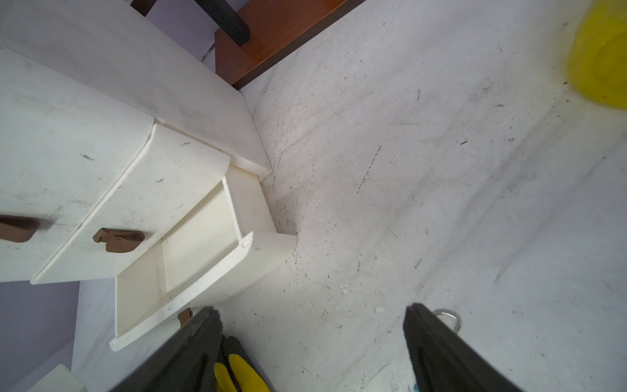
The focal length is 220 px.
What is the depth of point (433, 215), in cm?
20.3
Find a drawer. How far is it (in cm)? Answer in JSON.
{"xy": [220, 270], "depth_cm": 21.6}
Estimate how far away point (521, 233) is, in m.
0.17
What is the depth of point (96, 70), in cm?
15.8
